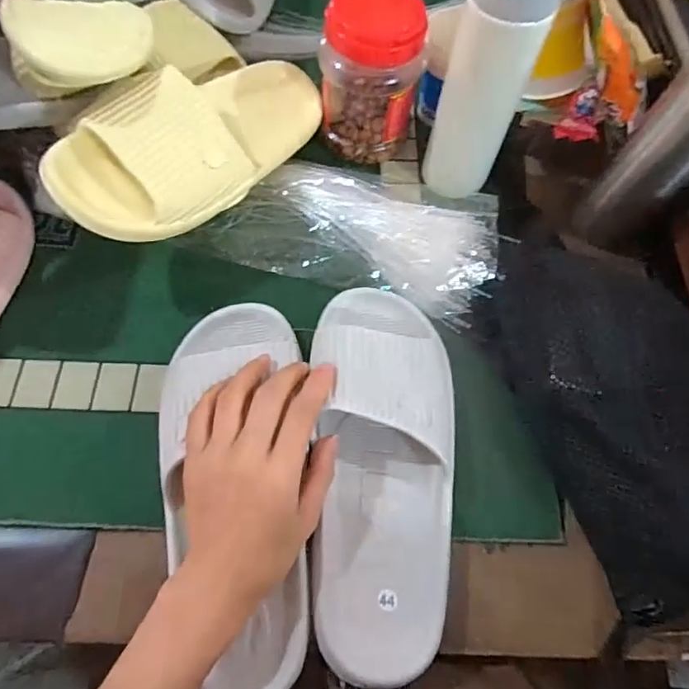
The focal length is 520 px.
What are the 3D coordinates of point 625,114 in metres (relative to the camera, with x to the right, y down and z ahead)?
(0.238, -0.196, 0.442)

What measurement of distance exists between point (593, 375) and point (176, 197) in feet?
1.156

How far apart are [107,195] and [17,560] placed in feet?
0.878

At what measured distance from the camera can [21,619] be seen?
0.360 meters

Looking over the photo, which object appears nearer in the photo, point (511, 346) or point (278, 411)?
point (278, 411)

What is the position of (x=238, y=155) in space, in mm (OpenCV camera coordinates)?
(-87, -155, 418)

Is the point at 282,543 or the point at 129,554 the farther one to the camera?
the point at 129,554

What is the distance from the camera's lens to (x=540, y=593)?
380 millimetres

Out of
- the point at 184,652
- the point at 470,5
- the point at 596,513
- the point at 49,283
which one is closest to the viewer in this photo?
the point at 184,652

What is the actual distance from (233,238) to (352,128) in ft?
0.549

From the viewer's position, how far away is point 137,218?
39.8 centimetres

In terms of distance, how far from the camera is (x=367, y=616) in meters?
0.352

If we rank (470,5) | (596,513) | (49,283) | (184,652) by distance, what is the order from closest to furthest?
(184,652)
(470,5)
(596,513)
(49,283)

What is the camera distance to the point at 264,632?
1.144 ft

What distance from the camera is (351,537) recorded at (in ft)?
1.216

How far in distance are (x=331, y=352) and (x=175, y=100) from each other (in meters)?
0.224

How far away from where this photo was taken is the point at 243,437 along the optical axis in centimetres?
32.4

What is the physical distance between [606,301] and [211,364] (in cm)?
32.0

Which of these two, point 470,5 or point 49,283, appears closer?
point 470,5

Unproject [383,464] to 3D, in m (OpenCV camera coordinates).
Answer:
(0.028, 0.086, 0.389)

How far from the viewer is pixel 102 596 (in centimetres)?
37.1

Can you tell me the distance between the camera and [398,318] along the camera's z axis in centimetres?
42.7

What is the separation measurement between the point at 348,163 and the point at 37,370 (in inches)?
13.53
